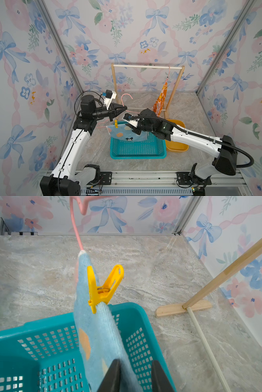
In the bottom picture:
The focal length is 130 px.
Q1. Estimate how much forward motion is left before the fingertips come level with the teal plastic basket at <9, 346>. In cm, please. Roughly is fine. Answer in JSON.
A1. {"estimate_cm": 8}

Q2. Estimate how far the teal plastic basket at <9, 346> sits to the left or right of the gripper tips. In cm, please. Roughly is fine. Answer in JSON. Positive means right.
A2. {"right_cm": -20}

